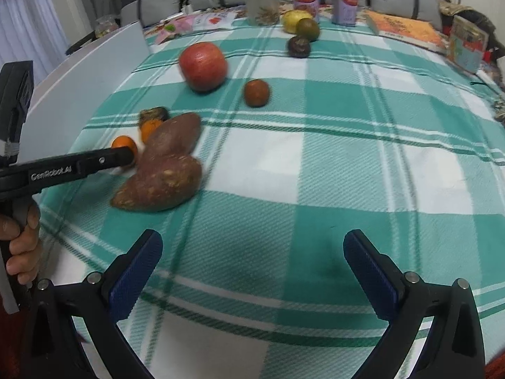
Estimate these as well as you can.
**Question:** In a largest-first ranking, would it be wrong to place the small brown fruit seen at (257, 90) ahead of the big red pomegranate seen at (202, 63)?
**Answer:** Yes.

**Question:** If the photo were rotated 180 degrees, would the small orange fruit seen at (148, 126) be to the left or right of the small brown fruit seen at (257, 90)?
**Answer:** Right.

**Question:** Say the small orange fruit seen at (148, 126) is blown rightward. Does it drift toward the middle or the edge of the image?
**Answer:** The middle.

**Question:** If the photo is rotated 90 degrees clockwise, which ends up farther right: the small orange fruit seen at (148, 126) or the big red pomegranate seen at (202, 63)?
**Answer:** The big red pomegranate.

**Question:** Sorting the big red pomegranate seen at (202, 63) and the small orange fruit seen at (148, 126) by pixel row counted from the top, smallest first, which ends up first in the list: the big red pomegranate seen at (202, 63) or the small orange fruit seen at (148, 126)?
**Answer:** The big red pomegranate.

